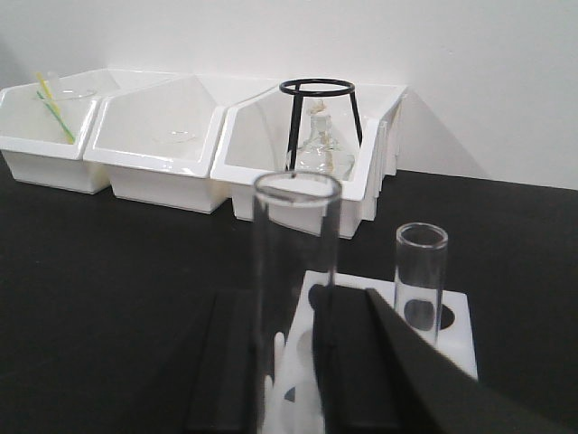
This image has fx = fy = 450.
**Question:** Which is closer: the spot at <572, 370>, the spot at <468, 94>?
[A] the spot at <468, 94>
[B] the spot at <572, 370>
**Answer:** B

**Question:** I want to know how far the spot at <384, 317> is from the camera.
[A] 6.8 cm
[B] 9.8 cm
**Answer:** B

**Question:** Need the farther of the spot at <539, 213> and the spot at <493, 182> from the camera.
[A] the spot at <493, 182>
[B] the spot at <539, 213>
**Answer:** A

**Question:** Can you tell how far the spot at <463, 35> is from the camera?
[A] 79.2 cm
[B] 52.1 cm
**Answer:** B

**Question:** Depth estimate for the spot at <39, 136>, please.
[A] 41.9 cm
[B] 59.5 cm
**Answer:** B

